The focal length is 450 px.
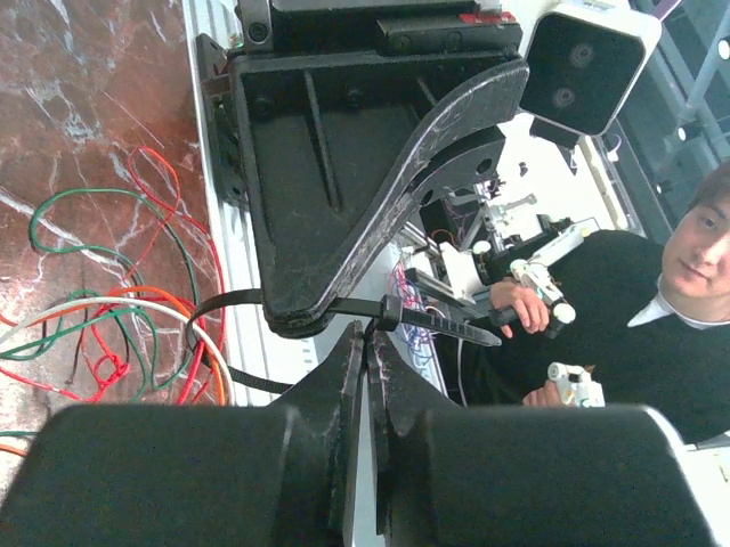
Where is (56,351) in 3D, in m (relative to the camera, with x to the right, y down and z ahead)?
(-0.168, 0.041, 0.239)

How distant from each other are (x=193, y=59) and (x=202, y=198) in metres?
0.165

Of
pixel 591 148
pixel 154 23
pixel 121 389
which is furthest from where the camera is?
pixel 591 148

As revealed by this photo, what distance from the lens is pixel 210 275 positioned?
1.215ft

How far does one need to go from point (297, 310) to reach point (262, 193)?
0.038 metres

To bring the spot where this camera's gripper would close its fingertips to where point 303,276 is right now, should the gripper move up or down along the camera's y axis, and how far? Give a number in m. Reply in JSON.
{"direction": "up", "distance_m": 0.018}

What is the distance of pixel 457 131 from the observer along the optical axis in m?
0.150

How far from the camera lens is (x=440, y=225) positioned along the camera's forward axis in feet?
10.553

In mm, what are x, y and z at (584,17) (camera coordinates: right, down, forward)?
(80, -95, 162)

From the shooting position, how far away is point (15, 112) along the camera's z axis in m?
0.263

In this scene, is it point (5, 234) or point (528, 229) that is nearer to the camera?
point (5, 234)

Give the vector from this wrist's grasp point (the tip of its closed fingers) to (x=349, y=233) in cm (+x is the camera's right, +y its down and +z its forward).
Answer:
(0.2, -2.9, -2.9)

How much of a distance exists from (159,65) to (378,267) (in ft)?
1.394

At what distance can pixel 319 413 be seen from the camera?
0.076 m

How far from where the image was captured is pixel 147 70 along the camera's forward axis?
15.02 inches

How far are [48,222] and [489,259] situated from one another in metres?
0.958

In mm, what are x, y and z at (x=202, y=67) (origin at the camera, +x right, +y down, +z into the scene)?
(-167, -211, 449)

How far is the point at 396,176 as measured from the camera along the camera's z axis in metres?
0.128

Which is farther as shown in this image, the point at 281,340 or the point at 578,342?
the point at 578,342

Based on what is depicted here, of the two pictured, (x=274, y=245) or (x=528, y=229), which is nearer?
(x=274, y=245)

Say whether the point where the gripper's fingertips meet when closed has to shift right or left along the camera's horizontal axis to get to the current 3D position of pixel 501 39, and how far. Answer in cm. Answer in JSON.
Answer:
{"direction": "right", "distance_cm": 5.2}

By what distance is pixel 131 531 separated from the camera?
2.9 centimetres

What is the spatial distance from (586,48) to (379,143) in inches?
3.67

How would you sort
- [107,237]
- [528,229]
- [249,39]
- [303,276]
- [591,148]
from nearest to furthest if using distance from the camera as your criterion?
[303,276]
[249,39]
[107,237]
[528,229]
[591,148]

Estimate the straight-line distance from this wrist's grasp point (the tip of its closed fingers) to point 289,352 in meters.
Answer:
0.295

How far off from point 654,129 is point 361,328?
15.983 ft

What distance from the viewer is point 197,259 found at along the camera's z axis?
362 millimetres
